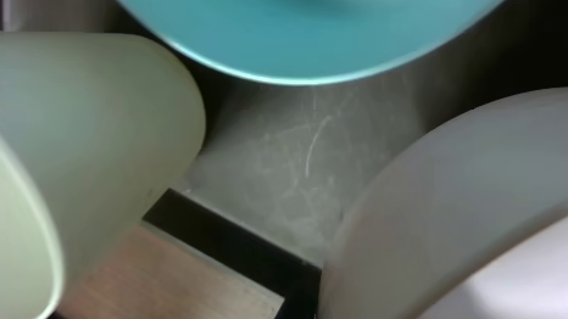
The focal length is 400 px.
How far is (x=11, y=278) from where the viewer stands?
0.369 ft

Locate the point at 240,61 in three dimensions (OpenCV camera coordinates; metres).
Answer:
(-0.010, -0.024, 0.098)

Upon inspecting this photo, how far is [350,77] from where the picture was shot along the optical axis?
3.32 inches

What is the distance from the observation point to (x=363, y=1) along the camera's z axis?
4.67 inches

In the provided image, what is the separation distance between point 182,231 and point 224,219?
0.086 ft

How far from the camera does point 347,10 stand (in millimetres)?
119

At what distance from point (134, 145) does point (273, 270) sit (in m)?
0.098

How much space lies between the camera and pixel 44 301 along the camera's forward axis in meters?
0.100

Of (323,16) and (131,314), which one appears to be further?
(131,314)

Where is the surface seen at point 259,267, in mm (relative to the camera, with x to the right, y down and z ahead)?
(-11, 51, 185)

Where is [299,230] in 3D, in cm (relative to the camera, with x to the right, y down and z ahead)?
(0.7, 3.1, 16.9)

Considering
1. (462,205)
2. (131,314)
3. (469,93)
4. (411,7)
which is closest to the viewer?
(462,205)

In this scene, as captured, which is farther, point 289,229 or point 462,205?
point 289,229

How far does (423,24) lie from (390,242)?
51mm

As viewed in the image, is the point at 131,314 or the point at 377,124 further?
the point at 131,314

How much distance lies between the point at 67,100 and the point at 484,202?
3.62 inches

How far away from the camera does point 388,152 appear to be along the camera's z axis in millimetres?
143

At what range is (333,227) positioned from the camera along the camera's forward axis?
0.535 ft

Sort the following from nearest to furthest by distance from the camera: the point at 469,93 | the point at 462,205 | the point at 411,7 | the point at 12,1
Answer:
the point at 462,205 → the point at 411,7 → the point at 469,93 → the point at 12,1

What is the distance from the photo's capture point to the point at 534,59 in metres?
0.116

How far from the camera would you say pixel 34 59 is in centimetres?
9.8
